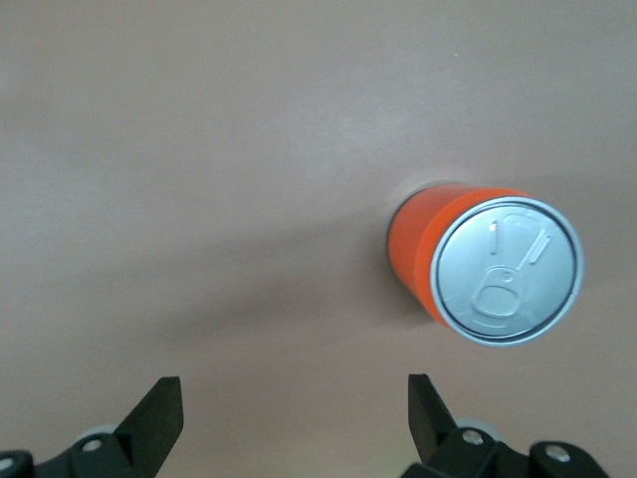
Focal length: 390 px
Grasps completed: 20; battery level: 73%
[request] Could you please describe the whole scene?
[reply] An orange can with a silver pull-tab top stands on a plain, greyish-beige surface, seen from above. Two black gripper fingers with visible screws reach in from the bottom edge. Soft shadows fall across the otherwise empty surface.
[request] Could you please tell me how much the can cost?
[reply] Sorry, the photo can't show that.
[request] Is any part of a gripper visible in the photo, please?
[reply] Yes, it is.
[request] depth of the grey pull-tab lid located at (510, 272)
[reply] about 41.5 centimeters
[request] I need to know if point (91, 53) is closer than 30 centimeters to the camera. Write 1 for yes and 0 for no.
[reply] 0
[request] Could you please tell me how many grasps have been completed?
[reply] 20 grasps.
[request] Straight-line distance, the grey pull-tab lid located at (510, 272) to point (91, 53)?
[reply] about 63.7 centimeters
